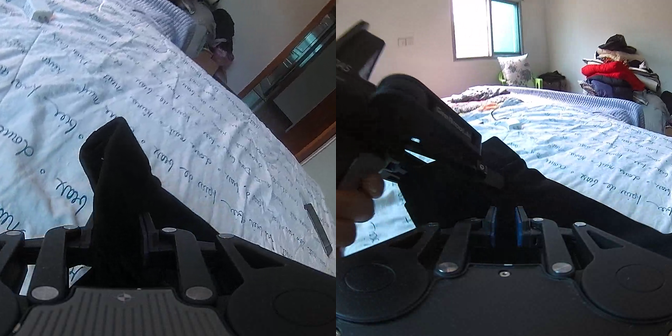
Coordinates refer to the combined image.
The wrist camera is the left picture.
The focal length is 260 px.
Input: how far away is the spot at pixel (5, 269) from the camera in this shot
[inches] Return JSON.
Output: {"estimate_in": 2.5}
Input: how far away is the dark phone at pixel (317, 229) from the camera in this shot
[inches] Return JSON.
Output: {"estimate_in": 24.7}
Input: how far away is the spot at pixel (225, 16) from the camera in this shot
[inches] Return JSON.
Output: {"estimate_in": 81.7}
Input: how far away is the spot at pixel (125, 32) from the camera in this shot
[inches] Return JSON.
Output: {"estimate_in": 21.1}
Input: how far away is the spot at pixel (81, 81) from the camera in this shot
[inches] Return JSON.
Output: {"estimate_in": 12.7}
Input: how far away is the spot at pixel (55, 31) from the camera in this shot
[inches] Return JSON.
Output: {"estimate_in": 14.0}
